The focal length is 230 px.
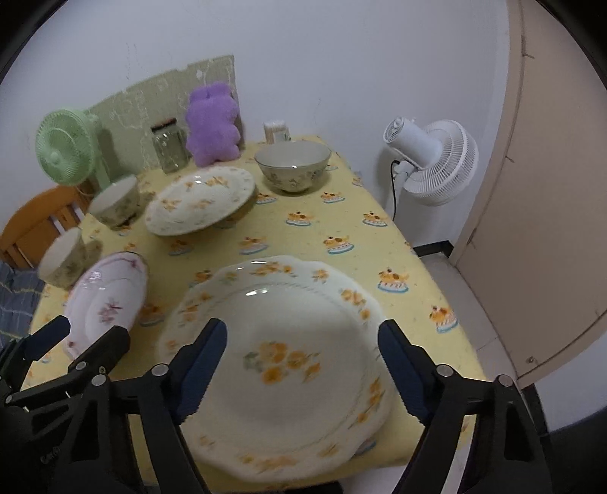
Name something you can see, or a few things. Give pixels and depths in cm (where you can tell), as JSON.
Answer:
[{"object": "pink-patterned plate", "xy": [108, 300], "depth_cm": 24.7}, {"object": "door", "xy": [550, 213]}, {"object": "white fan", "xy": [433, 160], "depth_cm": 53.2}]

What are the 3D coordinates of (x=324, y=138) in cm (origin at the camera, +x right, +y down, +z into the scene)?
(6.8, -37.1, 64.3)

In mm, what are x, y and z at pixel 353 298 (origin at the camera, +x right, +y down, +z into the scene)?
(50, 36, 218)

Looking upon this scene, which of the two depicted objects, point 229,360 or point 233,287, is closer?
point 229,360

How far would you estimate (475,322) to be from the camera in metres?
0.925

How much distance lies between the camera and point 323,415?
6.36 inches

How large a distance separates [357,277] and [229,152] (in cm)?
43.7

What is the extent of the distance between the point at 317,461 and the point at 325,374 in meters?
0.082

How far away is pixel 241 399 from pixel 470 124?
3.667ft

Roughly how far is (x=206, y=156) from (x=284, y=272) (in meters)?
0.421

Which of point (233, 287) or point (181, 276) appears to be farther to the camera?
point (181, 276)

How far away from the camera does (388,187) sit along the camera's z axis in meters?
0.824

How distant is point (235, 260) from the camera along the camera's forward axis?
29.6 centimetres

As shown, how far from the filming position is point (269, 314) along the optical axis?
9.10 inches

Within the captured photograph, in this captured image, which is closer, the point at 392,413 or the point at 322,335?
the point at 392,413

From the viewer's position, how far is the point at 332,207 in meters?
0.367

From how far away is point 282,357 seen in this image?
0.204m

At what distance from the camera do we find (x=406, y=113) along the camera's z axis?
61.2cm
